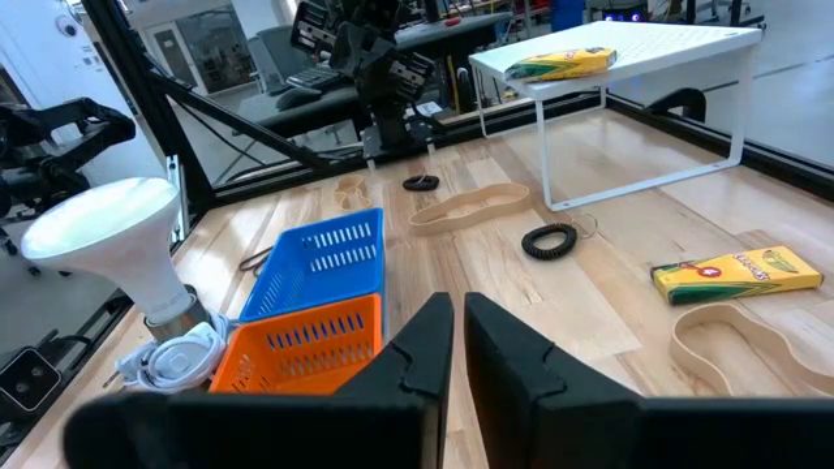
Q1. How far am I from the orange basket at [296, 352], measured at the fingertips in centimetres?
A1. 25.1 centimeters

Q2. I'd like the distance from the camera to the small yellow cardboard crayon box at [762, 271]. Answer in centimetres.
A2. 30.4 centimeters

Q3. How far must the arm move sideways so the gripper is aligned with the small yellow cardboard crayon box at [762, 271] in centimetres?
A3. right: 23.9 centimeters

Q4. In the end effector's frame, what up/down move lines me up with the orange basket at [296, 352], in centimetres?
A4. down: 14.2 centimeters

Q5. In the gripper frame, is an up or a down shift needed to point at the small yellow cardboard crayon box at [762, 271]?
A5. down

